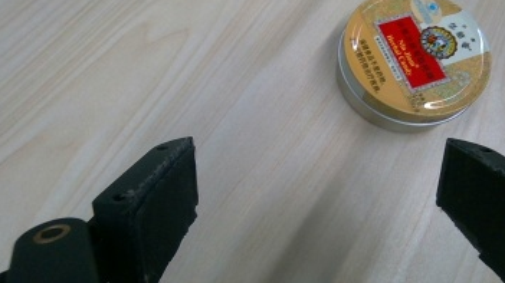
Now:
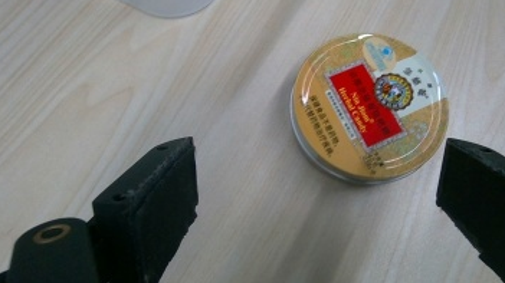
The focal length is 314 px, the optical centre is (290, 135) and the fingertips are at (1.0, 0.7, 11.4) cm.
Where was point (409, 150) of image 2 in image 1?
[451, 94]
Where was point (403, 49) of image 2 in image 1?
[449, 6]
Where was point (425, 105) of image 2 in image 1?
[468, 56]
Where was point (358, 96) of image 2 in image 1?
[405, 43]
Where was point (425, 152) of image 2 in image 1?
[466, 98]
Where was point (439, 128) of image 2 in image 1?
[481, 77]
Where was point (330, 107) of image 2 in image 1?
[378, 50]
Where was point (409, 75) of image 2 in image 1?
[453, 29]
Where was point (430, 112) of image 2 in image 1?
[473, 63]
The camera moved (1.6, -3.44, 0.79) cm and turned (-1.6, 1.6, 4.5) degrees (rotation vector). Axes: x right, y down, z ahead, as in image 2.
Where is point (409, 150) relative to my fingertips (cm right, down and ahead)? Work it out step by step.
Same point in image 1: (451, 94)
Lens distortion: small
Without the rotation = (451, 94) rotated by (1.6, -1.6, -4.5) degrees = (437, 74)
Disparity in y = 74 - 150 = -76 px
Pixels from centre = 74 - 135 = -61 px
Depth = (focal length * move down - pixels from centre * move ahead) / disparity = (314 * (-3.44) - (-61) * 0.79) / (-76) = (-1080.16 - (-48.19)) / (-76) = -1031.97 / (-76) = 13.6 cm
Right of the camera = (x - centre x) * depth / focal length = (409 - 290) * 13.6 / 314 = 5.2 cm
Down from the camera = (y - centre y) * depth / focal length = (150 - 135) * 13.6 / 314 = 0.6 cm
From the fingertips = (right, down, depth) - fingertips = (5.2, 0.6, 13.6) - (1.0, 0.7, 11.4) = (4.2, -0.1, 2.2) cm
If I closed now, would that point be between the fingertips? no
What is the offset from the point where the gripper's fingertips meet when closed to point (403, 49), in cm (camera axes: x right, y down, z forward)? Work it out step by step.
Same point in image 1: (449, 6)
Lens distortion: small
Without the rotation = (449, 6) rotated by (1.6, -1.6, -4.5) degrees = (429, -14)
Disparity in y = -14 - 49 = -63 px
Pixels from centre = -14 - 135 = -149 px
Depth = (focal length * move down - pixels from centre * move ahead) / disparity = (314 * (-3.44) - (-149) * 0.79) / (-63) = (-1080.16 - (-117.71)) / (-63) = -962.45 / (-63) = 15.3 cm
Right of the camera = (x - centre x) * depth / focal length = (403 - 290) * 15.3 / 314 = 5.5 cm
Down from the camera = (y - centre y) * depth / focal length = (49 - 135) * 15.3 / 314 = -4.2 cm
From the fingertips = (right, down, depth) - fingertips = (5.5, -4.2, 15.3) - (1.0, 0.7, 11.4) = (4.5, -4.9, 3.9) cm
If I closed now, would that point be between the fingertips? no
